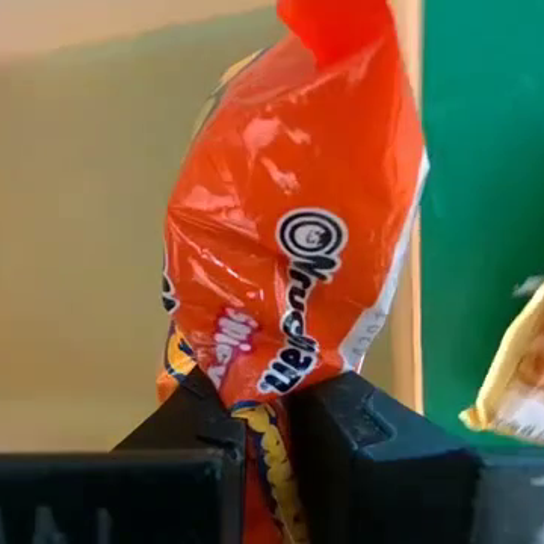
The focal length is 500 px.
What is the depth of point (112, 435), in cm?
25.1
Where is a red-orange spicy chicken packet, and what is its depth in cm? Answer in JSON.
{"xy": [296, 194], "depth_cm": 7.2}
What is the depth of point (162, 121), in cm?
21.3
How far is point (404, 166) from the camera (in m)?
0.073
